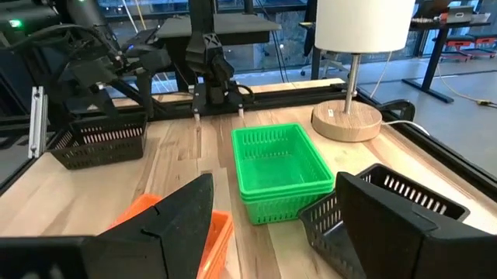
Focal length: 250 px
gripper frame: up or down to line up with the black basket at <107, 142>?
down

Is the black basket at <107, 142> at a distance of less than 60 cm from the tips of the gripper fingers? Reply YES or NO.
YES

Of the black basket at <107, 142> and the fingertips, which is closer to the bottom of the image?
the fingertips

